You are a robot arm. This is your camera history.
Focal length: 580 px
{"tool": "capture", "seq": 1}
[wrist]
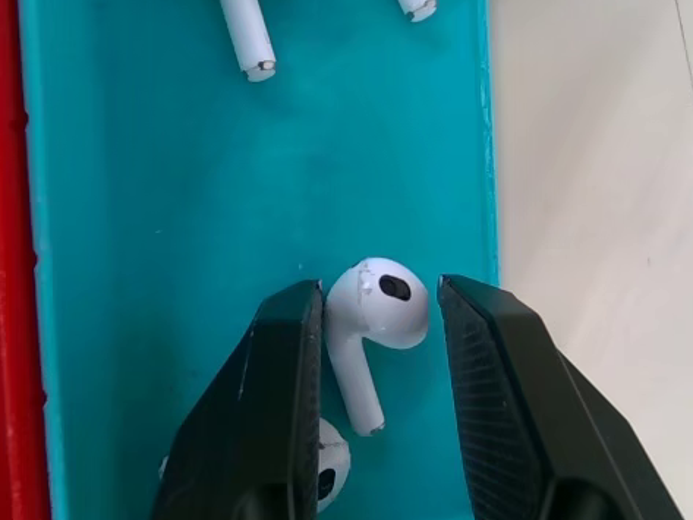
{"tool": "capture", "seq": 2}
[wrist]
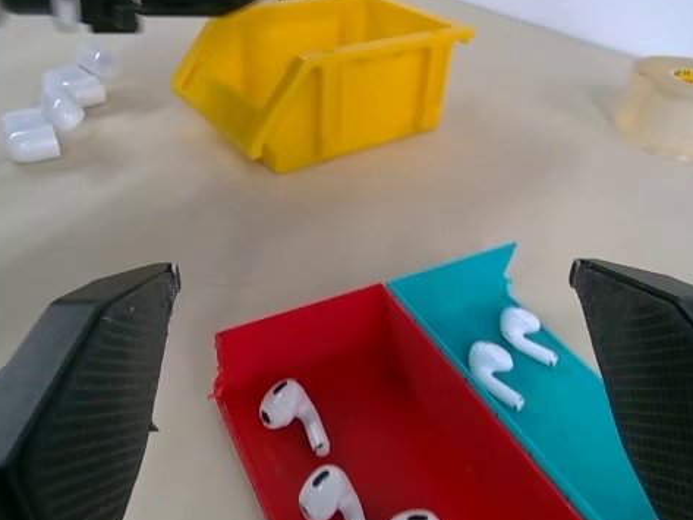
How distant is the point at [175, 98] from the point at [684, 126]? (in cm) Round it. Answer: 39 cm
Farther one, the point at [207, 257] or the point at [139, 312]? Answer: the point at [207, 257]
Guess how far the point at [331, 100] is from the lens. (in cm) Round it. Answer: 36 cm
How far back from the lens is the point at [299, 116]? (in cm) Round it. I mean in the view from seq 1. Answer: 11 cm
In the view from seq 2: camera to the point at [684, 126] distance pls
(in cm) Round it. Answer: 42 cm
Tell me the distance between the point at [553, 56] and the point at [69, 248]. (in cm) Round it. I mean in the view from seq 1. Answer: 11 cm
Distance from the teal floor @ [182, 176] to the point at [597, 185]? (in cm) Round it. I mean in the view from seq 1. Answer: 9 cm
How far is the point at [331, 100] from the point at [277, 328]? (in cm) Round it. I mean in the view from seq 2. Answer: 19 cm
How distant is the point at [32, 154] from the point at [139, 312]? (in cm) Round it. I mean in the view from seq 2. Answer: 33 cm
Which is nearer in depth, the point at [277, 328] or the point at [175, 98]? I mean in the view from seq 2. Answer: the point at [277, 328]
